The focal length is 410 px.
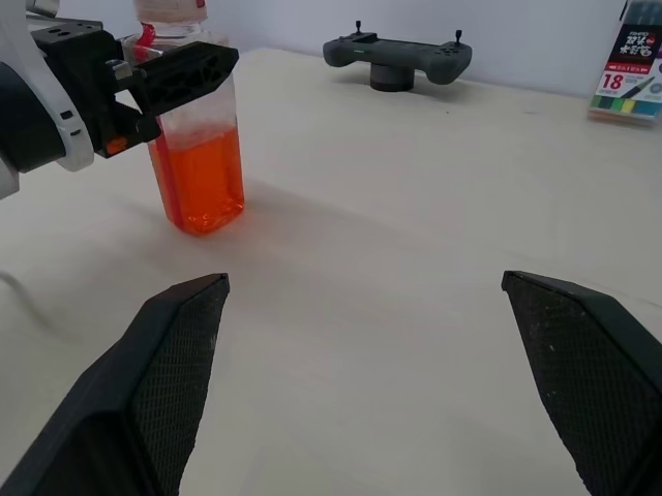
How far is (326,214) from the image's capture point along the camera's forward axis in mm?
332

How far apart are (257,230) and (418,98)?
1.188ft

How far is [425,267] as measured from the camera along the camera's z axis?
273 mm

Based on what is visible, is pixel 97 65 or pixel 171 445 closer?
pixel 171 445

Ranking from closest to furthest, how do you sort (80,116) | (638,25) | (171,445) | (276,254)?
(171,445)
(80,116)
(276,254)
(638,25)

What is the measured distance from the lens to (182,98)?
0.23 meters

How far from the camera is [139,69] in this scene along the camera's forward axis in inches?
7.93

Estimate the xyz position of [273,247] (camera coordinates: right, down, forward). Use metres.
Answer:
(-0.038, -0.001, 0.299)

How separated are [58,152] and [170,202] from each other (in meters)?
0.11

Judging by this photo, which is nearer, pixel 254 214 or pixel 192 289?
pixel 192 289

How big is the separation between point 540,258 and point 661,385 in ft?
0.79

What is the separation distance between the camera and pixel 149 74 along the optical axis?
8.10 inches

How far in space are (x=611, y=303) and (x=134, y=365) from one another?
83mm

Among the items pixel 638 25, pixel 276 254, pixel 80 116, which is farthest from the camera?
pixel 638 25

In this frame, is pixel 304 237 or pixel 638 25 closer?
pixel 304 237

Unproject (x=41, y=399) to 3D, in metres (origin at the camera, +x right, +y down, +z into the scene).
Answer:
(-0.144, 0.077, 0.204)

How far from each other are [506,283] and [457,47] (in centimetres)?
54.1

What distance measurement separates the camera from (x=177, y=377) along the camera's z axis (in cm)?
6.9

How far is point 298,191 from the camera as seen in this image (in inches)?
14.30

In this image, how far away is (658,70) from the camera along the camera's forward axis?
0.44 metres

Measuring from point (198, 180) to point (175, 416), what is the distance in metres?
0.24

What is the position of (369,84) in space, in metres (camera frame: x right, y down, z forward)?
(0.067, -0.253, 0.624)

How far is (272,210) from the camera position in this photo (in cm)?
33.9
